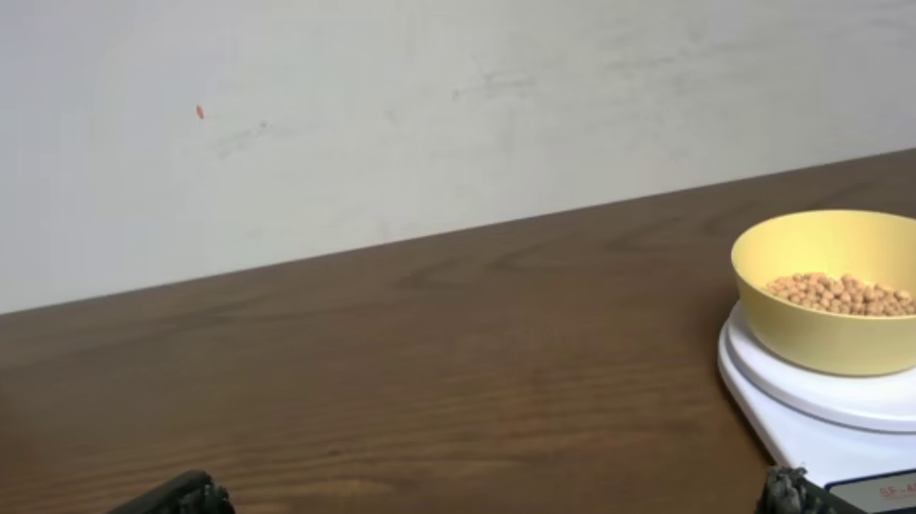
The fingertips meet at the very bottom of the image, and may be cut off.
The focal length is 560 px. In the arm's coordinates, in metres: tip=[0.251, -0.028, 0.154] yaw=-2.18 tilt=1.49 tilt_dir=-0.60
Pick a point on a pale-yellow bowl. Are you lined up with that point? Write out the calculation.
Pale-yellow bowl: pixel (894, 250)
Spot straight below the gripper: below the image
Error right in the image: about 0.222 m
Error up in the image: about 0.232 m
Image right, in the arm's axes = (cos(yaw), sin(yaw)) = (cos(-2.18), sin(-2.18)) = (-0.572, -0.820)
Image up, in the arm's axes = (-sin(yaw), cos(yaw)) = (0.820, -0.572)
Move = error right * image right + error up * image up = 0.222 * (-0.572, -0.820) + 0.232 * (0.820, -0.572) = (0.063, -0.315) m
New position = tip + move = (0.251, -0.028) + (0.063, -0.315) = (0.314, -0.343) m
Length of the move = sqrt(0.063^2 + (-0.315)^2) = 0.321 m
Lined up (within 0.02 m)? 0.321 >= 0.02, so no
